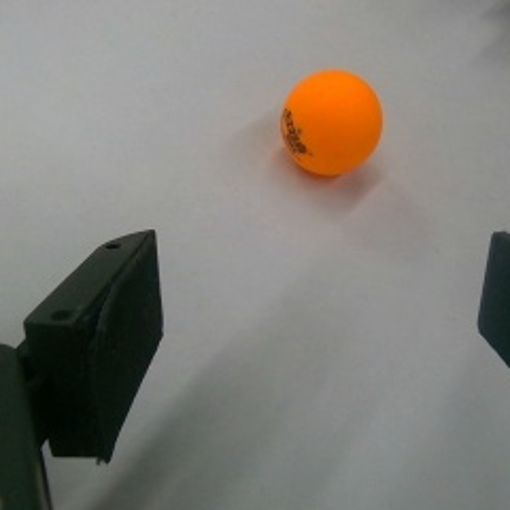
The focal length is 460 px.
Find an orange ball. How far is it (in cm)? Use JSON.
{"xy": [332, 120], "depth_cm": 16.8}
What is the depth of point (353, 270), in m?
0.169
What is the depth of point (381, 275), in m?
0.170
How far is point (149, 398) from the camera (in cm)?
13.0
